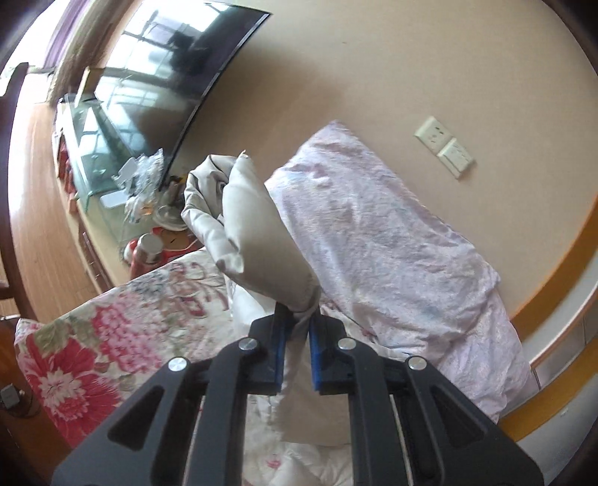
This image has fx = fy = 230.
Comparing how far the surface at [323, 383] and the surface at [147, 271] are from the camera, the farther is the surface at [147, 271].
The surface at [454, 168] is at a depth of 50.1 cm.
Between the surface at [237, 114] and the surface at [480, 196], the greater distance from the camera belongs to the surface at [237, 114].
The picture puts the surface at [480, 261] at a depth of 48.6 cm.
In this image, the depth of the surface at [297, 166] is roughly 54.2 cm.
